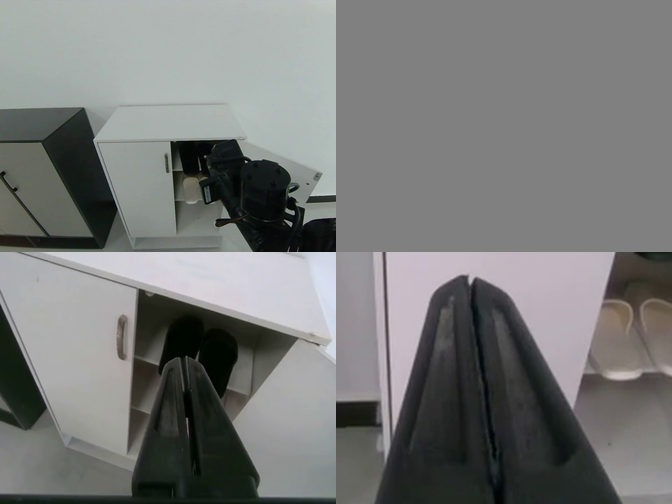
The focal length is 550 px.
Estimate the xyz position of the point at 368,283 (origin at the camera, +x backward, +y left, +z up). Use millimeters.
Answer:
(-760, 194, 134)

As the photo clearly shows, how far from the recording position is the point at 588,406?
87.9 centimetres

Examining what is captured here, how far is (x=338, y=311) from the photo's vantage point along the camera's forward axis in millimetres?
792

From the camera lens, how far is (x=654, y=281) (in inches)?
31.13

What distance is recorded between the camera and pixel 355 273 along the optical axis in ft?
2.455

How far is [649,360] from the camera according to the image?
70.1 centimetres

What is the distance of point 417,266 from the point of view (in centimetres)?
50.2

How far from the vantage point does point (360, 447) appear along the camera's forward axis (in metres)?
0.929

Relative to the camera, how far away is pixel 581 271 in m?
0.527

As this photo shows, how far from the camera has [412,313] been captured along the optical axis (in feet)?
1.770
